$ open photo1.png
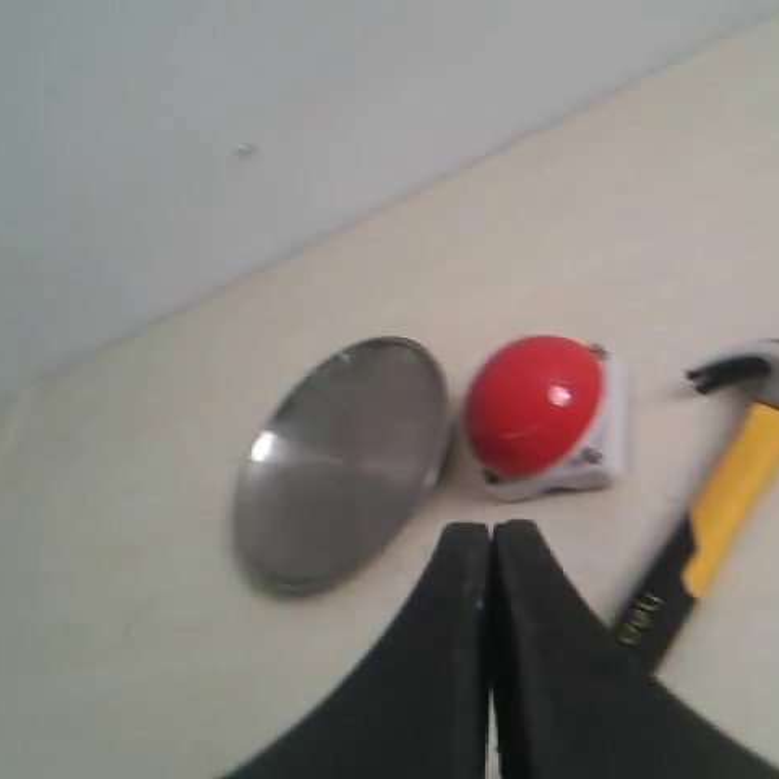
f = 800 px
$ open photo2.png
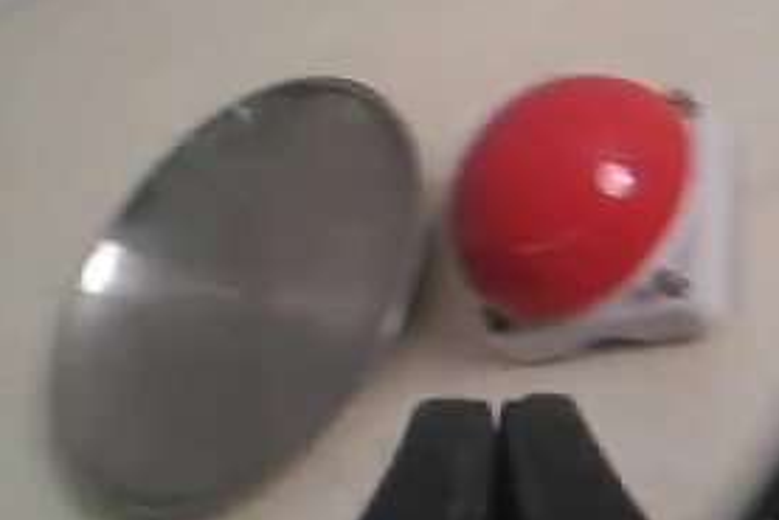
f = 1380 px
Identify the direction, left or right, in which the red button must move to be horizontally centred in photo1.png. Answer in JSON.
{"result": "left"}
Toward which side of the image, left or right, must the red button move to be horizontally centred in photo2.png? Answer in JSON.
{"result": "left"}
